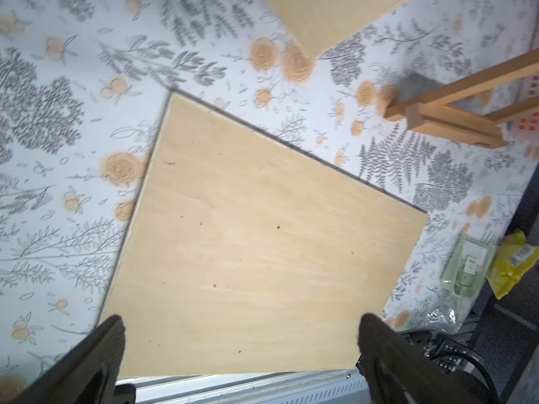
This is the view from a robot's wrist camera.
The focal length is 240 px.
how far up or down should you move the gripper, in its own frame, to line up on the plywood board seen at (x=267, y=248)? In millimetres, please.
down by 112
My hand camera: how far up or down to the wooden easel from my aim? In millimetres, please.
up by 28
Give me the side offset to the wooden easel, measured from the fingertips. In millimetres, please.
right by 232
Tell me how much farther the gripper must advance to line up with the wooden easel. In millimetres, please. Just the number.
224
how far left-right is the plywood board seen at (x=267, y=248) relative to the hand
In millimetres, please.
right by 36
